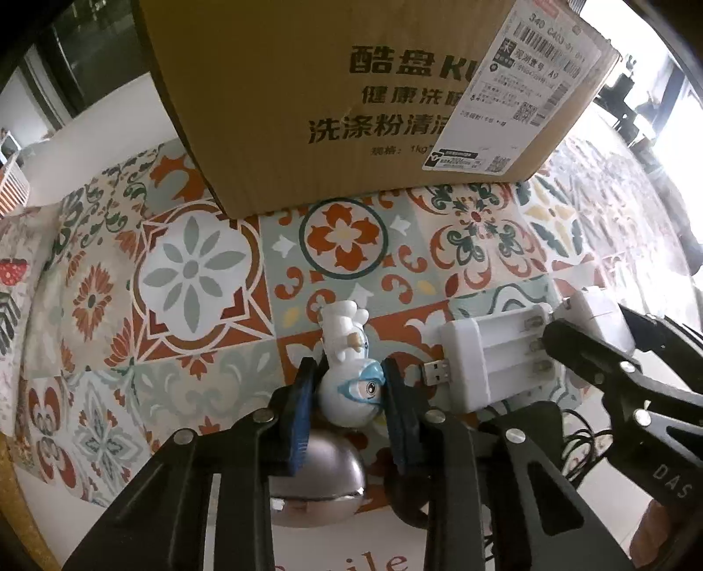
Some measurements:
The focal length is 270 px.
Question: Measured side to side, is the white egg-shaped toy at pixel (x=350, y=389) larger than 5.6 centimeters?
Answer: No

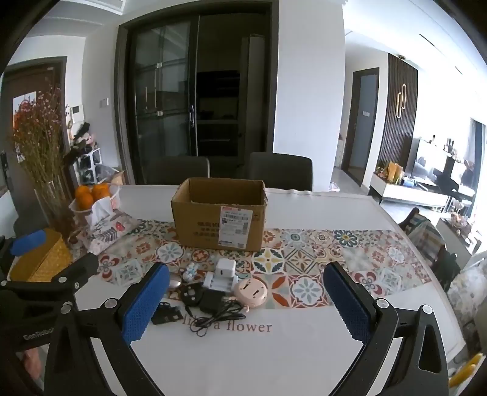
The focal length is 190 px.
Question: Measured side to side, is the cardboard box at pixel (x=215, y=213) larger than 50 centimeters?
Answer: No

